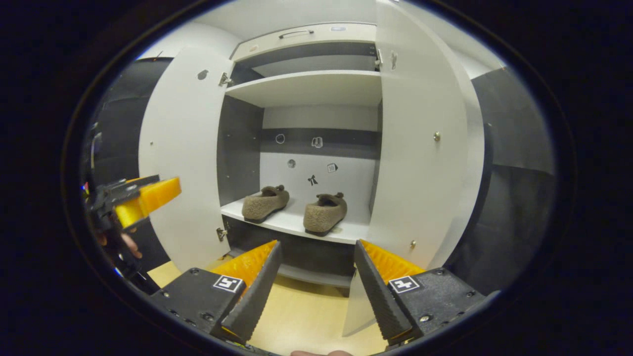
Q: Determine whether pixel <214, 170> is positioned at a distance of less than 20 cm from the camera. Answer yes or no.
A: No
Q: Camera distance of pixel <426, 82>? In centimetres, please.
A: 9.0
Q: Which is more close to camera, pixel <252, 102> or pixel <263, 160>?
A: pixel <252, 102>
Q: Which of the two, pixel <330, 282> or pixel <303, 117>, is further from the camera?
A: pixel <303, 117>
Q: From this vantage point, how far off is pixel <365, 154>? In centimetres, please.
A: 58.2
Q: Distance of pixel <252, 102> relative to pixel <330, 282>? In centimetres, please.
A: 81.8
